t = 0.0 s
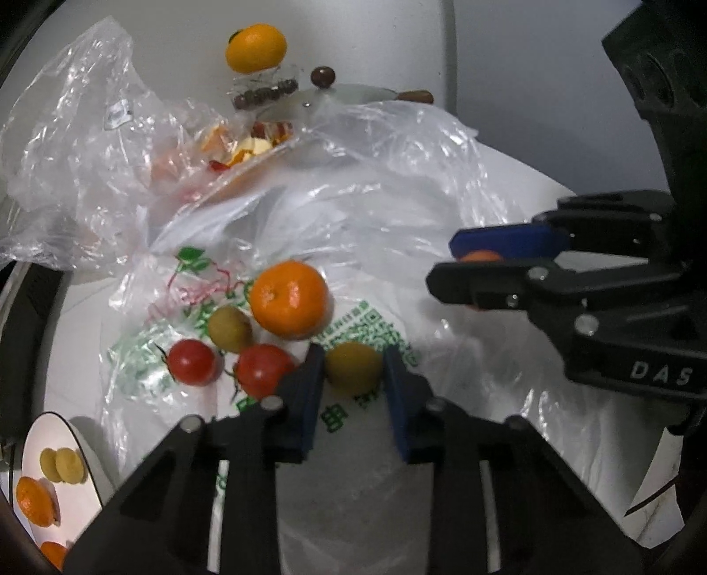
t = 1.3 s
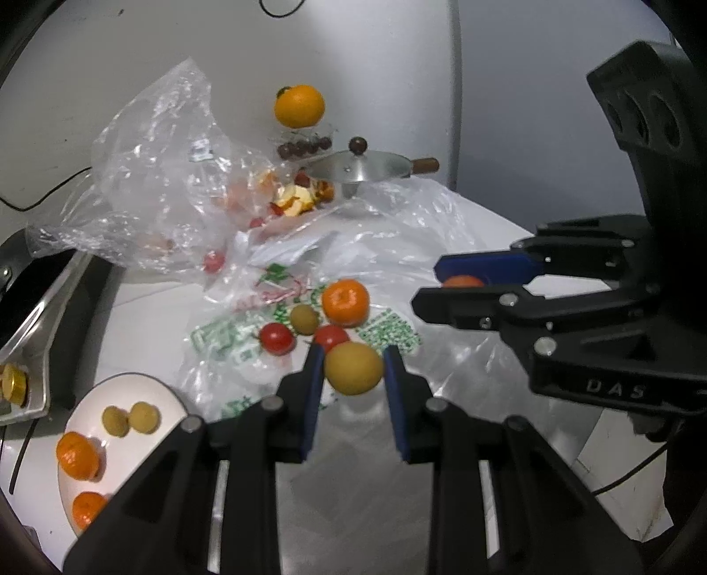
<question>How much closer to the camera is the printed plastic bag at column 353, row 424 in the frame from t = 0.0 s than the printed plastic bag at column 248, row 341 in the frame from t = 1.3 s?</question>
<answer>10.9cm.</answer>
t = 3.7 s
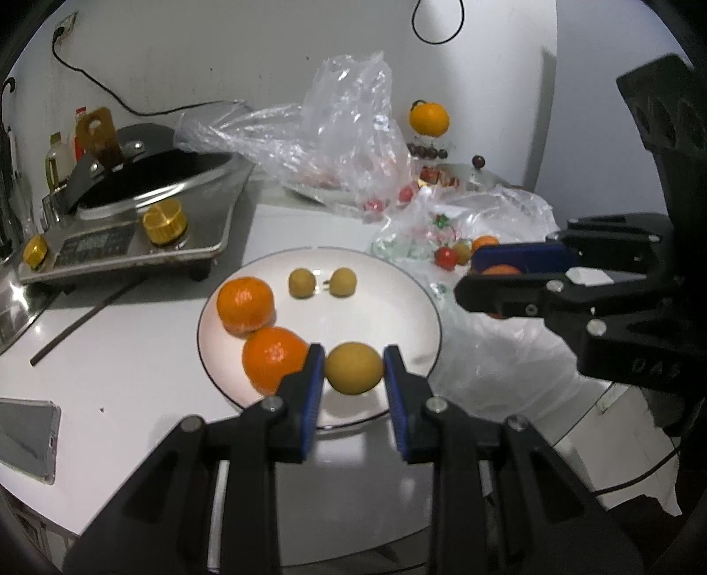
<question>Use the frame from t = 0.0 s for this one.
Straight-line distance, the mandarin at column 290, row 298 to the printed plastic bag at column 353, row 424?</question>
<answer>Roughly 6.6cm.</answer>
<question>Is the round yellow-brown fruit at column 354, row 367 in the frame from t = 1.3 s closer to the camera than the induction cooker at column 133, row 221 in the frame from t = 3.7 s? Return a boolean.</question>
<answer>True</answer>
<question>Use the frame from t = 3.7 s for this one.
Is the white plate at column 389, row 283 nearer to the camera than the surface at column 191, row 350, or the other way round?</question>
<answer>The surface at column 191, row 350.</answer>
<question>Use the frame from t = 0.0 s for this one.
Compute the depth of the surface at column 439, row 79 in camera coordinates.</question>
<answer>Roughly 58.7cm.</answer>
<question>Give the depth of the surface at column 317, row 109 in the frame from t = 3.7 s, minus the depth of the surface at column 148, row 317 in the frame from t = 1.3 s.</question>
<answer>4.1cm.</answer>
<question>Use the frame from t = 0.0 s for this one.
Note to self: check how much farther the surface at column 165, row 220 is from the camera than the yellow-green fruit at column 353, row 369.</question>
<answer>Roughly 2.5cm.</answer>
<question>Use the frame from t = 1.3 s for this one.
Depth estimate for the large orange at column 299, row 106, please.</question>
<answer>Roughly 40.7cm.</answer>
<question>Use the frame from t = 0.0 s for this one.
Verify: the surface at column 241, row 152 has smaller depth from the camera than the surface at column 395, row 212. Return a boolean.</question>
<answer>False</answer>
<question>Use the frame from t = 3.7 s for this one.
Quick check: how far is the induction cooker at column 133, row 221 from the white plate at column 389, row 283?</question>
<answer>Roughly 26.8cm.</answer>
